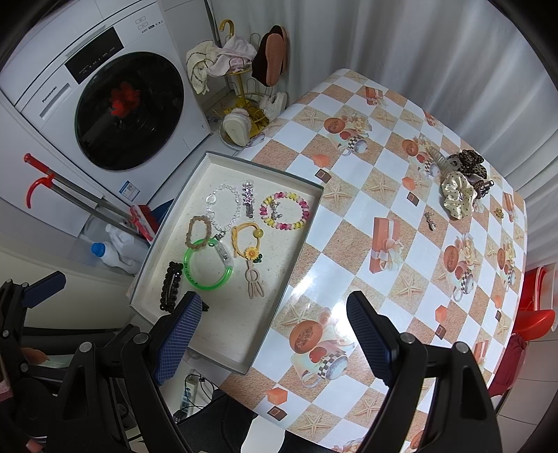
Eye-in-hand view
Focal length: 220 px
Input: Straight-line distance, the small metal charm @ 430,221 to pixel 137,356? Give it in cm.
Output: My estimate is 43.4 centimeters.
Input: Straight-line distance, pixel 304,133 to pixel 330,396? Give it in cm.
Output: My estimate is 46.7 centimeters.
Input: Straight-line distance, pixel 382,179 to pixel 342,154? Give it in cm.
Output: My estimate is 8.8 centimeters.
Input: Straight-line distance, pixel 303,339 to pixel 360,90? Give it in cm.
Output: My estimate is 58.1 centimeters.
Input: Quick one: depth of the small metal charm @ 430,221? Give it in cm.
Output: 31.7 centimeters.
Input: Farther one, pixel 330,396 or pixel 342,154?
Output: Pixel 342,154 is farther.
